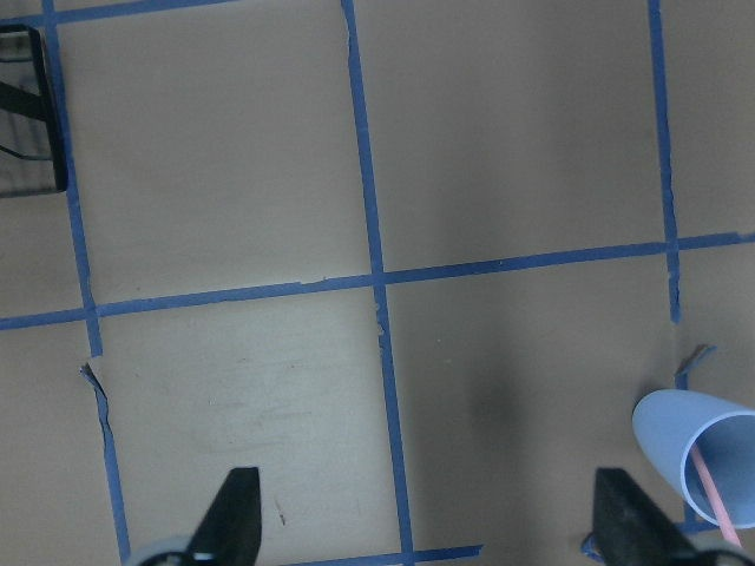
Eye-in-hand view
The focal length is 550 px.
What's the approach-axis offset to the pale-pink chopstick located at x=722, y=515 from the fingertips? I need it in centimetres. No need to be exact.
18 centimetres
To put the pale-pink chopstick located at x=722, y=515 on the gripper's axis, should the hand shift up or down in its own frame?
down
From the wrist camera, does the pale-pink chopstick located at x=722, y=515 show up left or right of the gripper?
right
